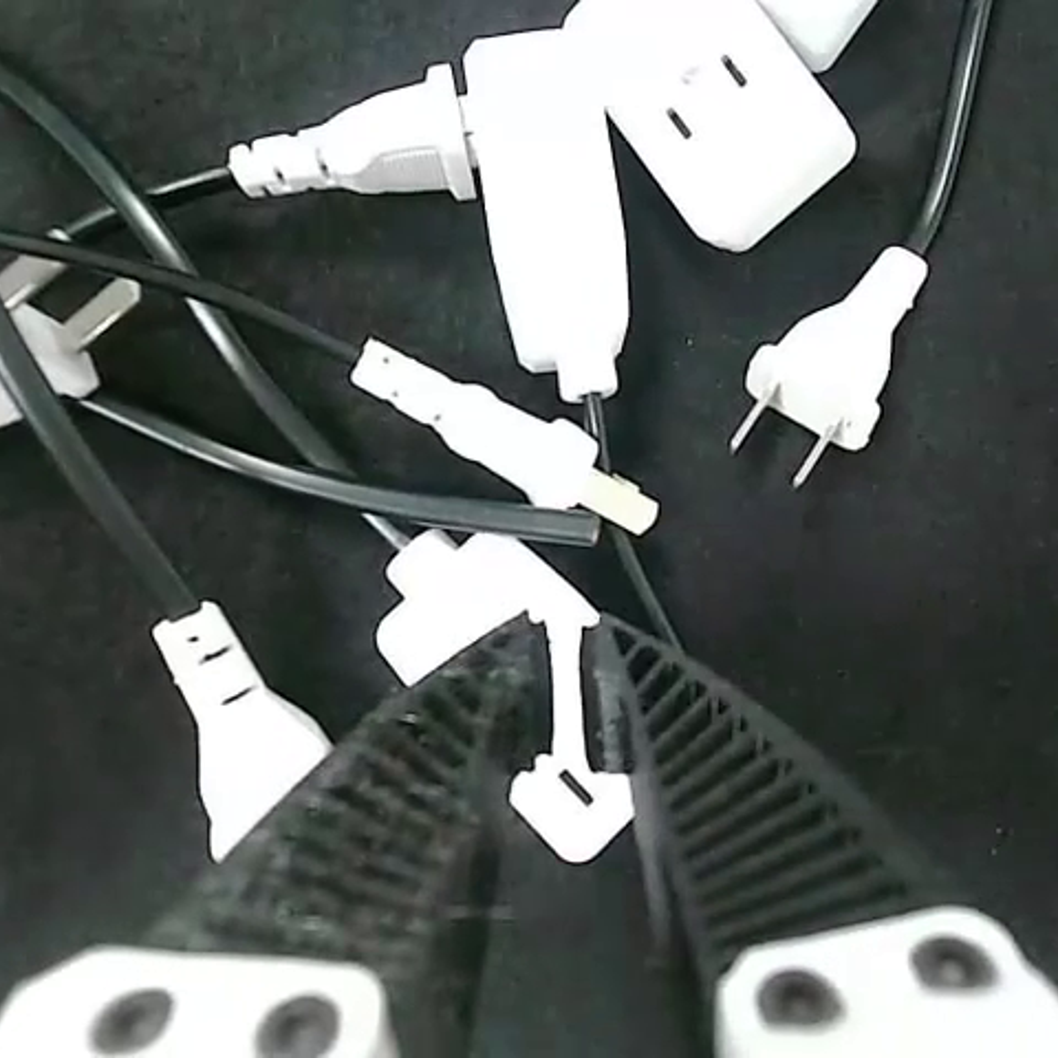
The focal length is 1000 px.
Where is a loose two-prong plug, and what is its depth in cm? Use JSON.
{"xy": [838, 382], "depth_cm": 17.4}
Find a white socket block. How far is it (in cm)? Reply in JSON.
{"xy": [717, 100], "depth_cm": 16.8}
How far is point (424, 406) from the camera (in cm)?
15.8
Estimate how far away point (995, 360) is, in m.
0.192
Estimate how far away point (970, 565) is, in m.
0.186
